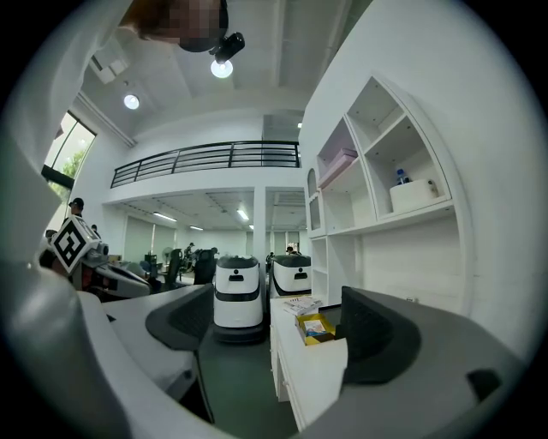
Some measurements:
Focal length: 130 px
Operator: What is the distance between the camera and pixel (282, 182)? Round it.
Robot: Depth: 2.5 m.
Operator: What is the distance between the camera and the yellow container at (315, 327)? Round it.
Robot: Depth: 0.5 m.
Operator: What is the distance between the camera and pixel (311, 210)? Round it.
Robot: Depth: 1.1 m.
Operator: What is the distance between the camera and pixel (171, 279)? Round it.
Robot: Depth: 1.6 m.
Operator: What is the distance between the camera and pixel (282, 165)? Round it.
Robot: Depth: 2.9 m.
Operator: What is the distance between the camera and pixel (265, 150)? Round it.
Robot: Depth: 3.0 m.
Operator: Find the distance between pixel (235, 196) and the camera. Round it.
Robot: Its depth is about 3.3 m.
